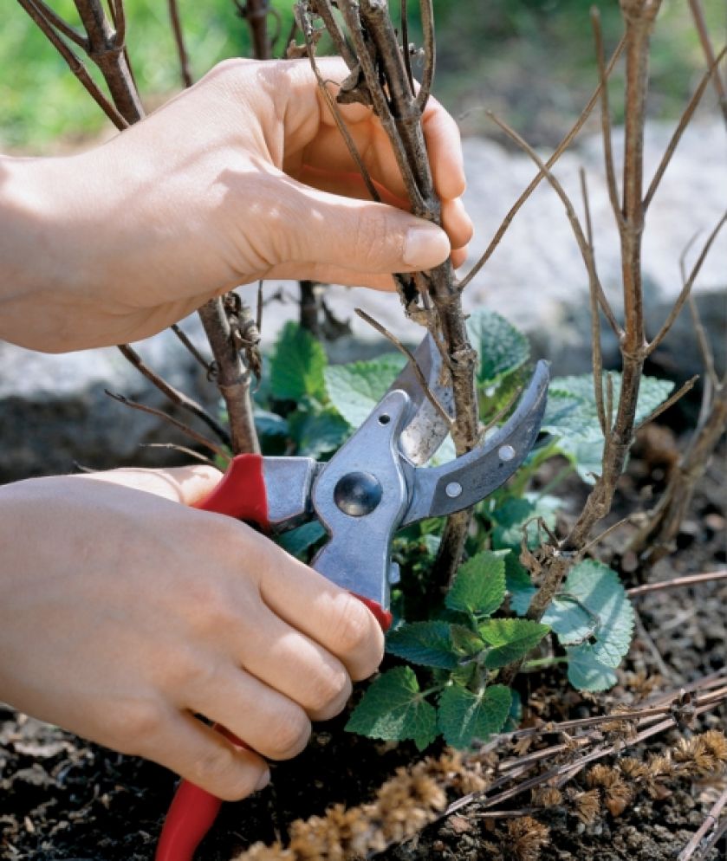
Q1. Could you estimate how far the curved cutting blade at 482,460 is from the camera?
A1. 50.7 cm

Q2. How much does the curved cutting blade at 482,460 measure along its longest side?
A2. 7.0 cm

